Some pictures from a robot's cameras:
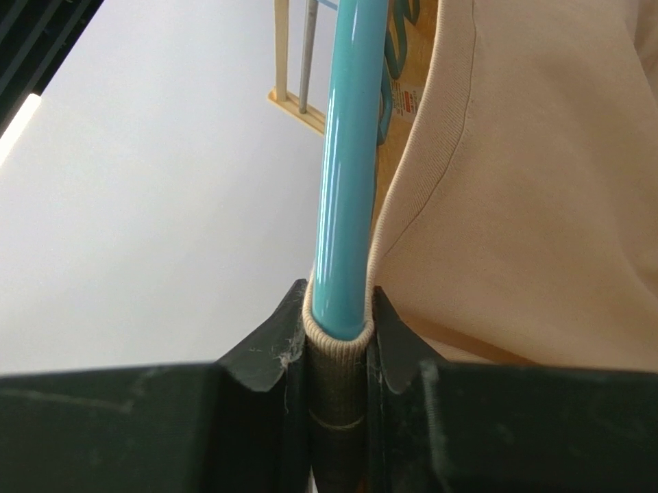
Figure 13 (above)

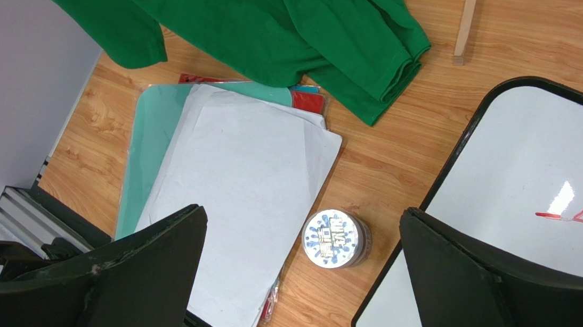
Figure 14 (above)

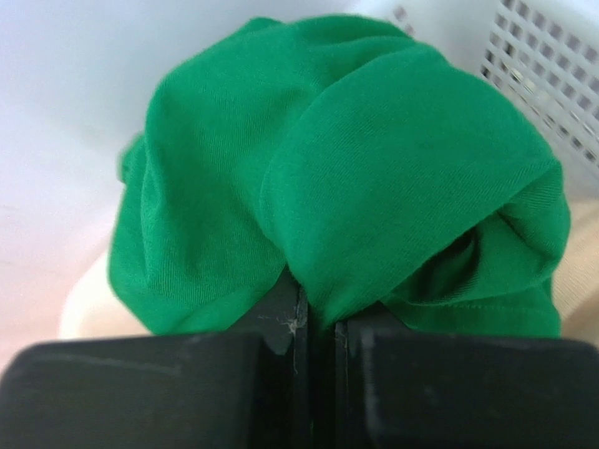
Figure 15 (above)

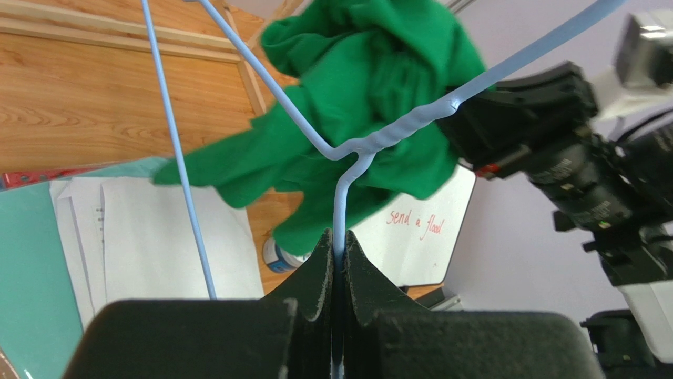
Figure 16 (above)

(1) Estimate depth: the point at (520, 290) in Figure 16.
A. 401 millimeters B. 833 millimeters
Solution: B. 833 millimeters
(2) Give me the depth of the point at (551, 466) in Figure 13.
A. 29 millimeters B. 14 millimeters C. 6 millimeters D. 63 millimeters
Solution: A. 29 millimeters
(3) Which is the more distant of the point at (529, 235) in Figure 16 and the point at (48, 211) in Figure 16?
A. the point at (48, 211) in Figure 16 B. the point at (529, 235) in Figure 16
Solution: B. the point at (529, 235) in Figure 16
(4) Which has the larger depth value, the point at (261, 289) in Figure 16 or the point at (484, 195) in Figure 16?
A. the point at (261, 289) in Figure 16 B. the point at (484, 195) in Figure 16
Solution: B. the point at (484, 195) in Figure 16
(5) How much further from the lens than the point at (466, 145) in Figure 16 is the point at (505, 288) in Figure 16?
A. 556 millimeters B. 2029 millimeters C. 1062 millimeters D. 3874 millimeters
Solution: A. 556 millimeters
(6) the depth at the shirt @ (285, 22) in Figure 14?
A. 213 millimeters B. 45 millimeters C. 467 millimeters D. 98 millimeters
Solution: C. 467 millimeters
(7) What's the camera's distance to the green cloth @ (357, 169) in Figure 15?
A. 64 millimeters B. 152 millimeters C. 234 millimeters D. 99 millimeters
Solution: D. 99 millimeters
